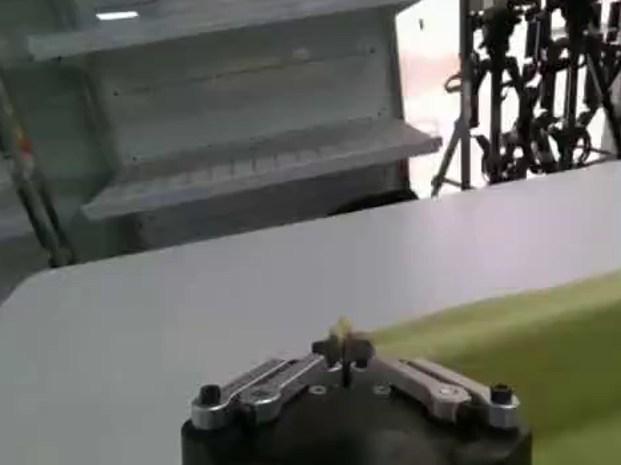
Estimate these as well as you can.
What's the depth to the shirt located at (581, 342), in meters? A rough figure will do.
0.23m from the camera.

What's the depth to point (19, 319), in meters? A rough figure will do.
0.46m from the camera.

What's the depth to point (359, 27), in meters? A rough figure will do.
1.33m from the camera.

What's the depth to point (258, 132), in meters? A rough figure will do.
1.39m from the camera.

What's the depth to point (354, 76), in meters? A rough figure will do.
1.38m from the camera.

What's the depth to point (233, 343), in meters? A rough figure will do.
0.37m from the camera.

